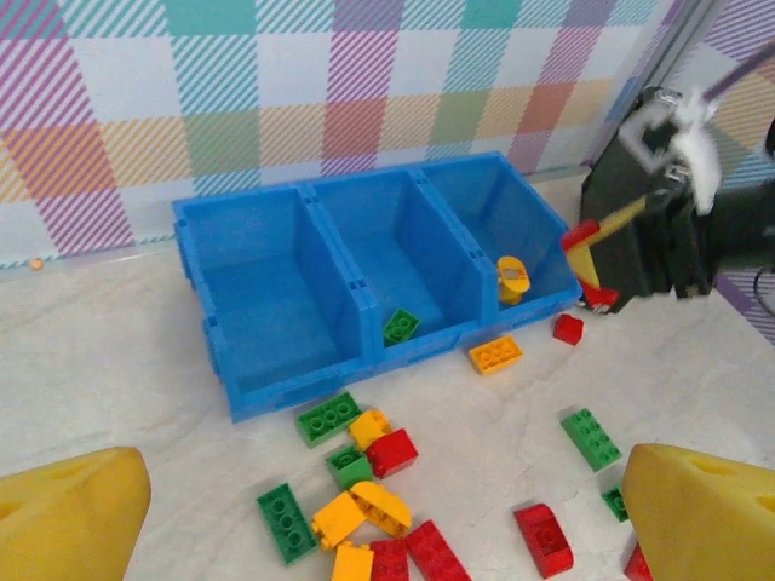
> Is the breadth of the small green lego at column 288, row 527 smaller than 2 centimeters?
no
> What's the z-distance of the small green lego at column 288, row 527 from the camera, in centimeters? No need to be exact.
43 centimeters
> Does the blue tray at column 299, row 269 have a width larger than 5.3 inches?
yes
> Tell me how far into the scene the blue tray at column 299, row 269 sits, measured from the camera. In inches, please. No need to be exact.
25 inches
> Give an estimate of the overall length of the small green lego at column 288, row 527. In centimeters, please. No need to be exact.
6 centimeters
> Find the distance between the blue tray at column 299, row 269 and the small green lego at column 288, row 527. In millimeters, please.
316 millimeters
